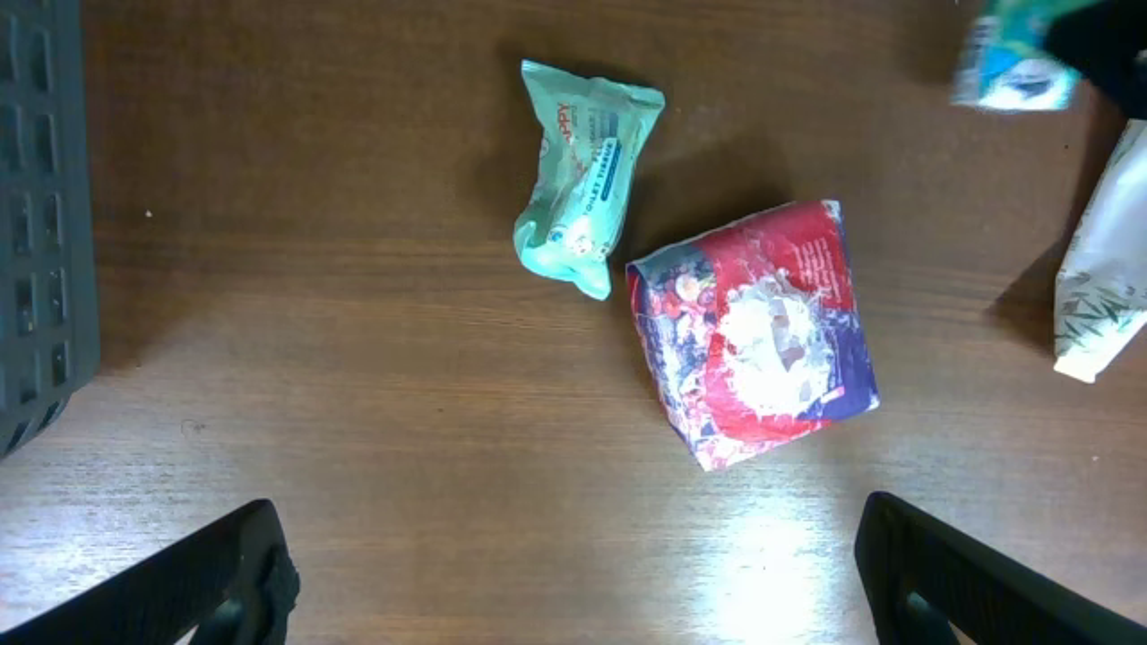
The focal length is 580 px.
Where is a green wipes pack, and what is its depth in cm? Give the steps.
Position in the image: (595, 113)
Edges: (548, 276), (594, 79)
Apparent span = √((594 - 548)² + (276 - 79)²) = 202 px
True span ≈ 11.2 cm
Distance = focal length × true span / apparent span = 580 × 11.2 / 202 = 32.2 cm
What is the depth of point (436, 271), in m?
0.355
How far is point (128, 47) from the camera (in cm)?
31.4
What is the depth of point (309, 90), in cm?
32.9
